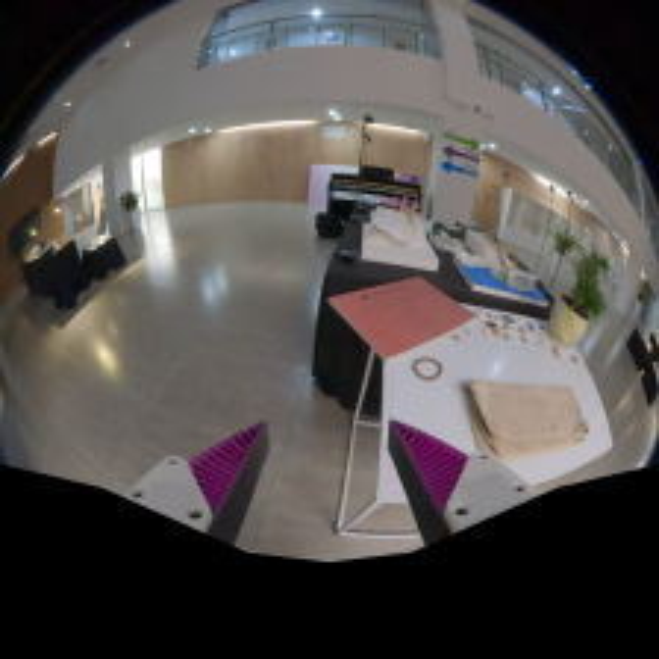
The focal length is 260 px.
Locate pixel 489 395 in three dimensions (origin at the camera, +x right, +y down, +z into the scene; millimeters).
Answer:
(339, 142, 456)

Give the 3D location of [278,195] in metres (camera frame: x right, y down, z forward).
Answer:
(-1.199, -3.069, 5.314)

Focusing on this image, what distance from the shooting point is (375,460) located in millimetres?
1167

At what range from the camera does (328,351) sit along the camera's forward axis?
3.961 feet

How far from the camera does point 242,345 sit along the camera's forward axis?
5.728 ft

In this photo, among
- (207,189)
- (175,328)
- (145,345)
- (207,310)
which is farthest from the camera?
(207,189)

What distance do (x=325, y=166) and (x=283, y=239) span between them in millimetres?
2654

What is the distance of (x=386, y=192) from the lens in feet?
11.170

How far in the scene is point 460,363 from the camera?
22.24 inches

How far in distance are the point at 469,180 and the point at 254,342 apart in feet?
11.483

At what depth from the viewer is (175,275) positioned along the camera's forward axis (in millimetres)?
2546

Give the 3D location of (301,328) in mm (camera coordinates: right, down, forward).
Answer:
(-215, -4, 1950)

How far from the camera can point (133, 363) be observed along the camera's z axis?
58.34 inches

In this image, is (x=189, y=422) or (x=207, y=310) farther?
(x=207, y=310)

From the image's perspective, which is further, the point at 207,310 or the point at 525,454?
the point at 207,310

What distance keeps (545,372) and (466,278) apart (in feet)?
1.829

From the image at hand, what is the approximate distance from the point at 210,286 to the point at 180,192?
5099 mm

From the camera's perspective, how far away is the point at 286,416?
4.410 ft

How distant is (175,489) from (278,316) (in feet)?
6.615

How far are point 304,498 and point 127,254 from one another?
431.1 cm

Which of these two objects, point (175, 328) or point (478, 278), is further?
point (175, 328)

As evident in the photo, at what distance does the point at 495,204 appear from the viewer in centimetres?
447.7

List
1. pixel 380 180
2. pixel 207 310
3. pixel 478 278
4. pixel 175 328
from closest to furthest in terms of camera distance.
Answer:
pixel 478 278
pixel 175 328
pixel 207 310
pixel 380 180
